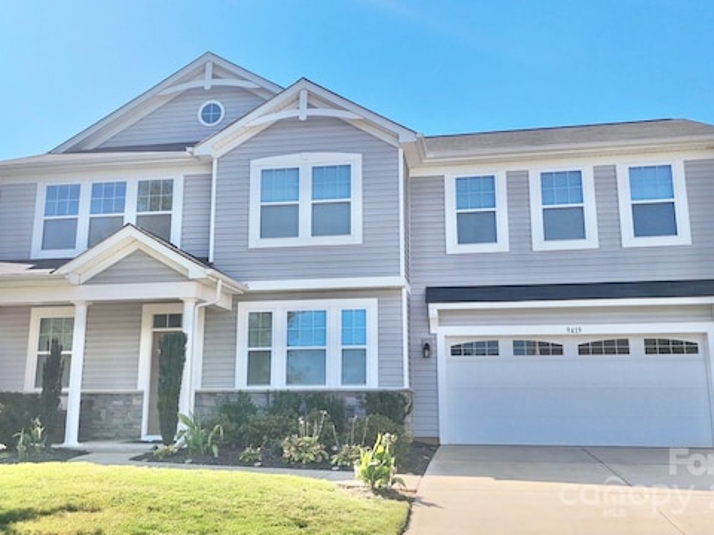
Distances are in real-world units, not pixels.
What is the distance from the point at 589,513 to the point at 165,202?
1010 centimetres

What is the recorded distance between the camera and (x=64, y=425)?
11951 millimetres

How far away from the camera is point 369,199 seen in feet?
39.0

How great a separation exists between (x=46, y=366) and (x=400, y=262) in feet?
21.7

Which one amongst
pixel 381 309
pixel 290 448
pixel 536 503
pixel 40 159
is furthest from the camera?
pixel 40 159

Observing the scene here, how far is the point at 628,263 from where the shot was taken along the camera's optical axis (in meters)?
12.1

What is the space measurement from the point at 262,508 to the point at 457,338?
7.24m

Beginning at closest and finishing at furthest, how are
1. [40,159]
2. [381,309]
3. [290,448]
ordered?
[290,448]
[381,309]
[40,159]

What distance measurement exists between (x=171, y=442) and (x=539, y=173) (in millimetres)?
8716

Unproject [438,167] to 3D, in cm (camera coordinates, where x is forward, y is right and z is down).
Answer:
(1304, 171, -212)

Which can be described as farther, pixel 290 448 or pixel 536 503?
pixel 290 448

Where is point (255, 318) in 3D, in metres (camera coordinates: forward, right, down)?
(12.05, -2.00, 1.01)

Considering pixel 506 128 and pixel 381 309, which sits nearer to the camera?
pixel 381 309

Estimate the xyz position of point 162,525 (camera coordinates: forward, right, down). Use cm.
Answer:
(543, -172, 229)

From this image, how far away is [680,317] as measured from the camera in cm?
1185

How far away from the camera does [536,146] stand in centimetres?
1256

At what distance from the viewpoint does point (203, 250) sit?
12689mm

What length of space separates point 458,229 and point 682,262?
429 centimetres

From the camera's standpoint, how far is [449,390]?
1232 cm

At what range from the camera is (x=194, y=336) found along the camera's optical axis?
11.0m

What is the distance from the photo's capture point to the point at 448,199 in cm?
1291

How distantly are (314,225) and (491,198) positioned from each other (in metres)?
3.74

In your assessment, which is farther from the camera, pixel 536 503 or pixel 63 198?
pixel 63 198
